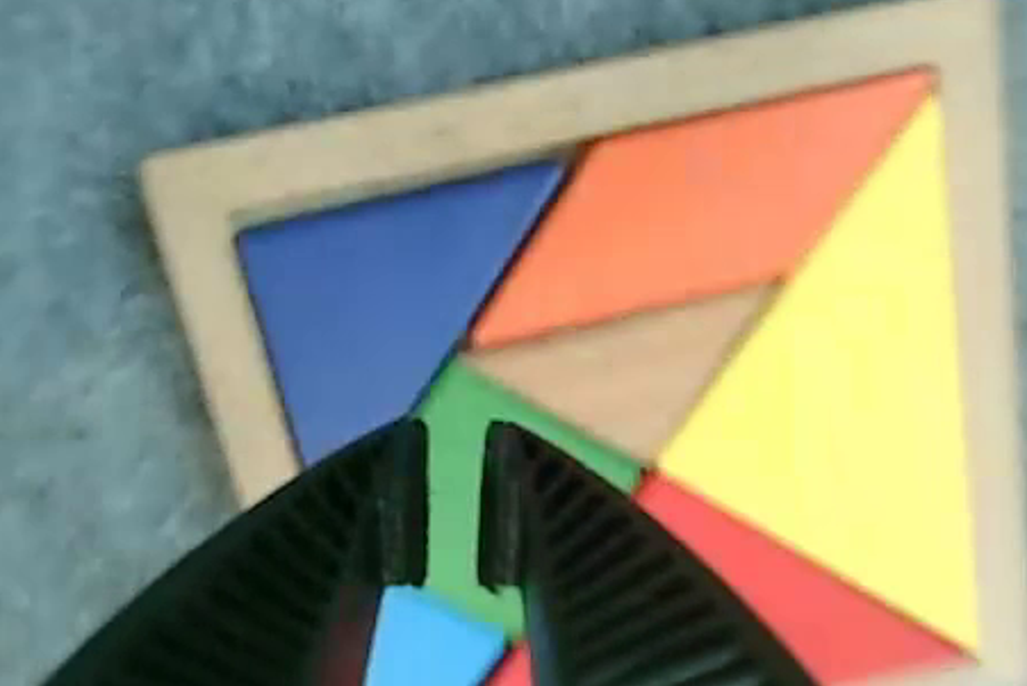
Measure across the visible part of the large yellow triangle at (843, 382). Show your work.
Physical size ≈ 3.9 cm
Opposite edges: (705, 393), (958, 374)
Size in the image = √((958 - 705)² + (393 - 374)²) = 254 px
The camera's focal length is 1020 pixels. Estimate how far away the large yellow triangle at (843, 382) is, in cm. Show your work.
Distance = focal length · physical size / size in the image = 1020 · 3.9 / 254 = 15.7 cm
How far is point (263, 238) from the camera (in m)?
0.14
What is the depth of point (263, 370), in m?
0.15
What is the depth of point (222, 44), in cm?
14.3
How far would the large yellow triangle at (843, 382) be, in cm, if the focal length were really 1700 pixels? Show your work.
Distance = focal length · physical size / size in the image = 1700 · 3.9 / 254 = 26.1 cm
